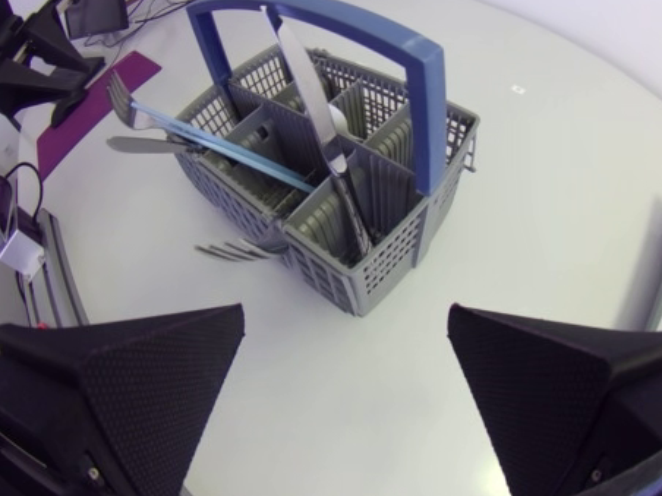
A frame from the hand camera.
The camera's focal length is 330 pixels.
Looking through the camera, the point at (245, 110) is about 29.1 cm away.
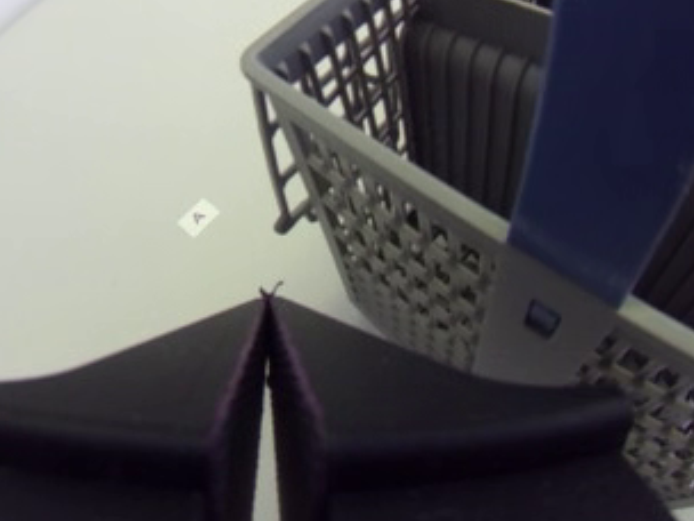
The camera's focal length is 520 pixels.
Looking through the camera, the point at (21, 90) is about 33.5 cm away.
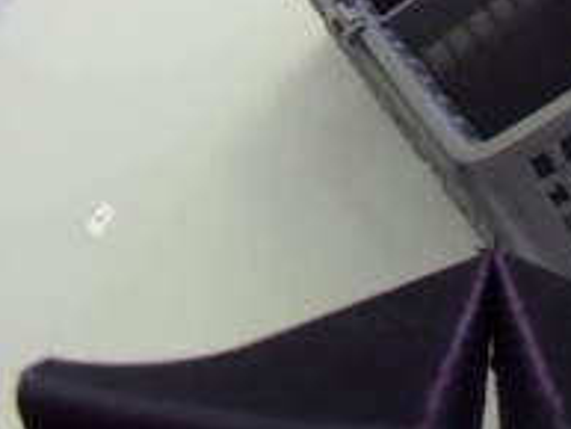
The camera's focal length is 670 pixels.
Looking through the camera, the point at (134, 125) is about 40.2 cm away.
